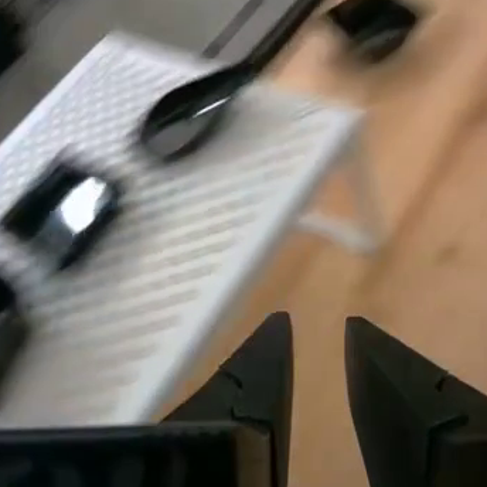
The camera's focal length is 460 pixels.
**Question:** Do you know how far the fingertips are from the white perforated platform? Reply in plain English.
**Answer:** 15.1 centimeters in a straight line.

